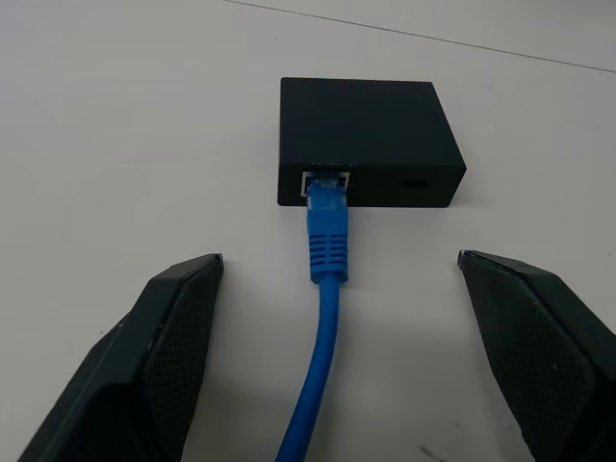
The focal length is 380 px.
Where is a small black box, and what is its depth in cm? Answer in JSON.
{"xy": [379, 134], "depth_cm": 11.1}
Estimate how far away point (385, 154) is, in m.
0.106
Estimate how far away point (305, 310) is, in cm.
9.7
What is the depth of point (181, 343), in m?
0.070
